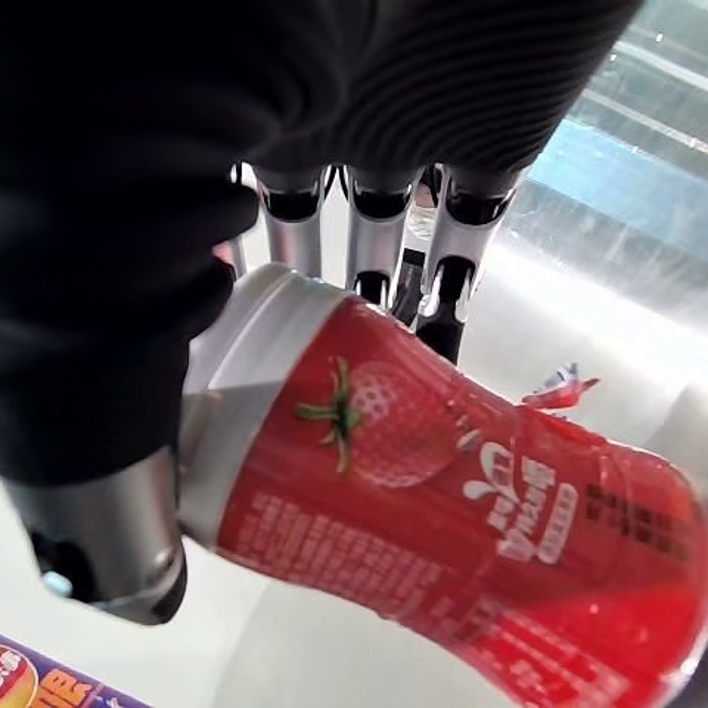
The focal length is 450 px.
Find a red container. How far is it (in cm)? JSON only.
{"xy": [357, 472], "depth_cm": 9.0}
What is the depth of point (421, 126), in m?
0.081
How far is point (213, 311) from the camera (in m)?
0.064
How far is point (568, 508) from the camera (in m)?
0.095
